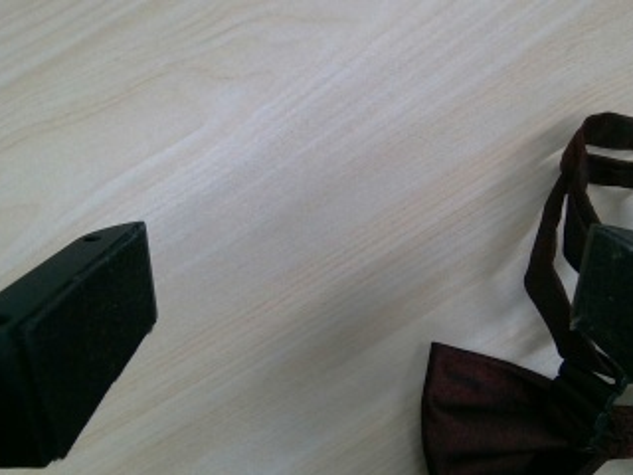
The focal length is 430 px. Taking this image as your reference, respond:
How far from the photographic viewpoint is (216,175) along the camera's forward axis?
0.539ft

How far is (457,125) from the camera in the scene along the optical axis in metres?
0.158

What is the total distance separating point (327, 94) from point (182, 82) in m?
0.058

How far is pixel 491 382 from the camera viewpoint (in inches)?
5.50

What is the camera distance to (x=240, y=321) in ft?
0.508

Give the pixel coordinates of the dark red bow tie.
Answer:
[548, 410]

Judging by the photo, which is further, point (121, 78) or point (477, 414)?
point (121, 78)

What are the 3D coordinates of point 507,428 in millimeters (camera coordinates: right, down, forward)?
(60, 60, 132)

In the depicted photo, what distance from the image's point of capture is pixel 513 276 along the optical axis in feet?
0.486

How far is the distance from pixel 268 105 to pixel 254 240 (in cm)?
5.3

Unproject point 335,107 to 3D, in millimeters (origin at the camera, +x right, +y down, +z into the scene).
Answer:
(7, -49, 164)

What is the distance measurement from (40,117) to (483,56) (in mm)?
176

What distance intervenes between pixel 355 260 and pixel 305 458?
70 mm

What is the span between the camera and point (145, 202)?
0.165 metres

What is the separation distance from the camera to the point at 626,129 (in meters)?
0.142

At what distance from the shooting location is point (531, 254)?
14.9 centimetres
